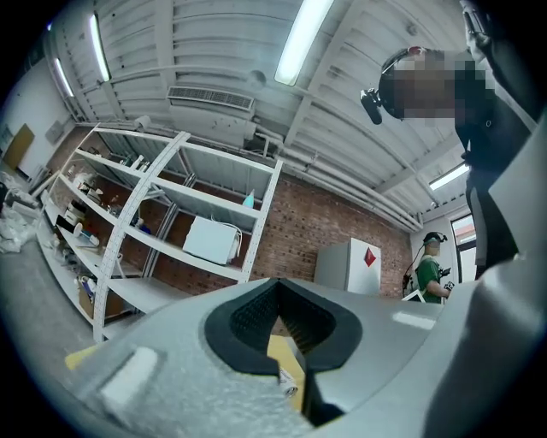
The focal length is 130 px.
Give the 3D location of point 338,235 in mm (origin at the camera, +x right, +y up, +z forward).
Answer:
(951, -330, 1805)

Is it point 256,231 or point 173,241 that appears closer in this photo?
point 256,231

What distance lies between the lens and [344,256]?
1.11 metres

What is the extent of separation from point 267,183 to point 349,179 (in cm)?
124.8

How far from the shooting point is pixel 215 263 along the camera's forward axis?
0.73 meters

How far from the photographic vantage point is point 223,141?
5.408ft

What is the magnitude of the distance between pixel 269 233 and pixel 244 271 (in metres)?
0.83

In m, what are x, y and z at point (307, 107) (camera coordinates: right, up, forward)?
(0.358, 1.204, 1.191)

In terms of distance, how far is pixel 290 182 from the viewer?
1.90 m

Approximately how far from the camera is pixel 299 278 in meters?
1.44

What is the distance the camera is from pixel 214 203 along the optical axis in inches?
32.46

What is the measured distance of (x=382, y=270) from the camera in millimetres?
1830

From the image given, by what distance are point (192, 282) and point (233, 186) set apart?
3.720ft

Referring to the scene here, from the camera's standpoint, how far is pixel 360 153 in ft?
5.33

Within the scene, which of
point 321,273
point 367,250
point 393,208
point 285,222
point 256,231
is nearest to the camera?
point 256,231

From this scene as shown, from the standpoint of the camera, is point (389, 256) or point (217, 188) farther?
point (389, 256)

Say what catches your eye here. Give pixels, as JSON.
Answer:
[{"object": "bottle", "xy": [289, 389]}]

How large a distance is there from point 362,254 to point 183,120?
2762 millimetres
